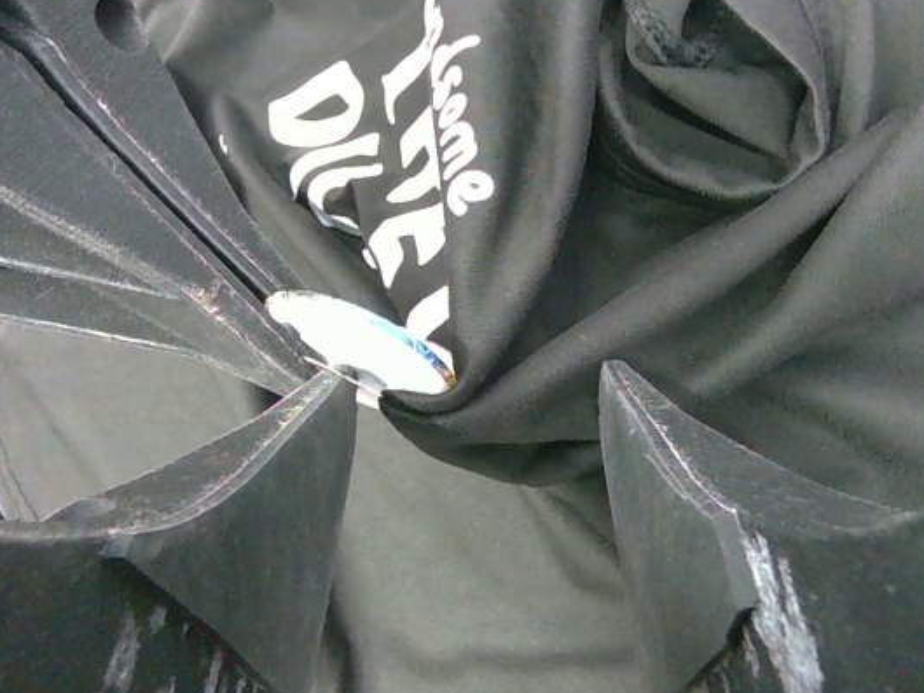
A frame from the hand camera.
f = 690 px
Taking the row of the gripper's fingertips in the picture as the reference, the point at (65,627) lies below it.
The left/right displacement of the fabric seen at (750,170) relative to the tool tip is 6.9cm to the right.
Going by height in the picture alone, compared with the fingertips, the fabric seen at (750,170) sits higher.
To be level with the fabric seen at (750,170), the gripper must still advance 5.4cm.
